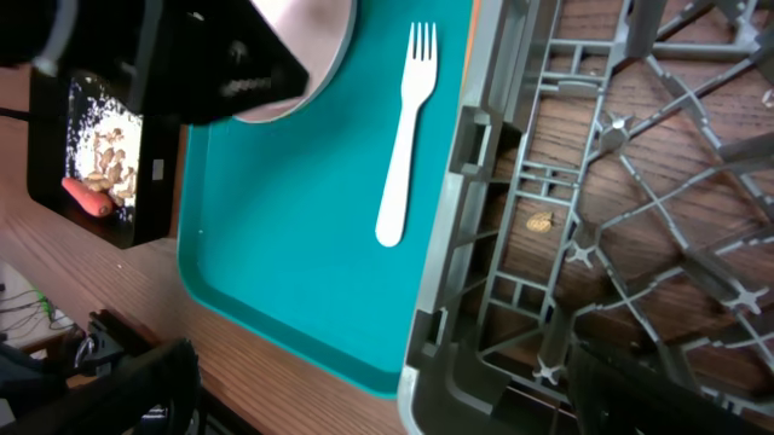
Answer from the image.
**How far are the fingers' ends from the fork located at (420, 70)?**
0.229 m

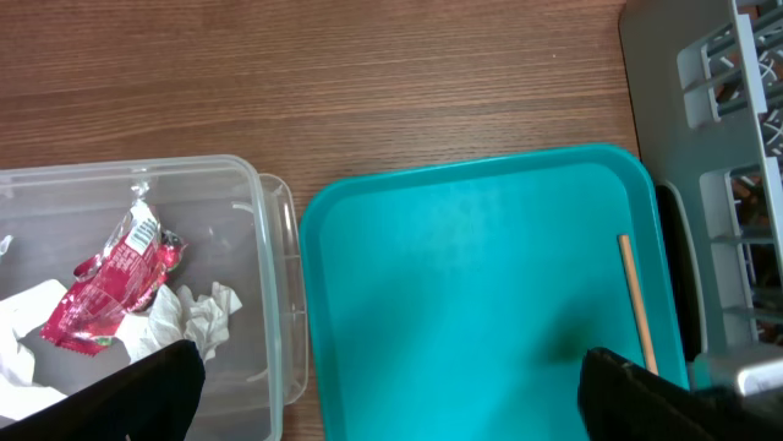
**How far are the fingers' ends from the red wrapper located at (120, 277)?**
0.288 m

